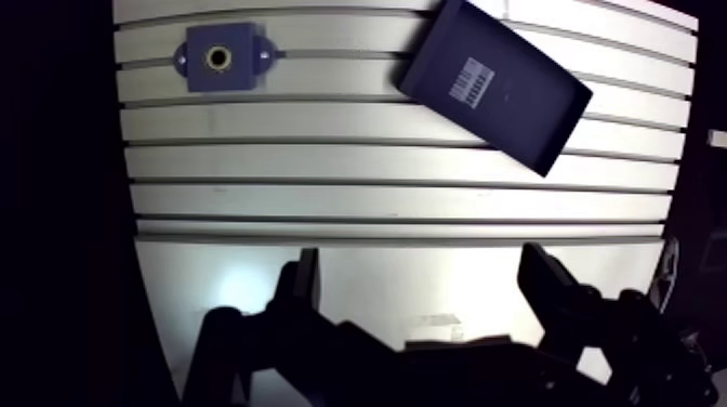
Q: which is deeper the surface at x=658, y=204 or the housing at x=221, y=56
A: surface at x=658, y=204
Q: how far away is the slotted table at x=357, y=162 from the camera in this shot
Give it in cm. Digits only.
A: 48.7
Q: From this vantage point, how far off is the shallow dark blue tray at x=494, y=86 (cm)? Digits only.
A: 44.5
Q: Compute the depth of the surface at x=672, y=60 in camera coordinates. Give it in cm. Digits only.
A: 43.3
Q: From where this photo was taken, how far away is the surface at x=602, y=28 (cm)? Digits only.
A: 41.8
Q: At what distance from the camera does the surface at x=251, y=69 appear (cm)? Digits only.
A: 42.0
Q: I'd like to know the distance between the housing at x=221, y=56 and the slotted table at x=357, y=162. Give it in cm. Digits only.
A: 20.0
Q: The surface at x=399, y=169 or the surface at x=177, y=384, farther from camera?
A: surface at x=177, y=384
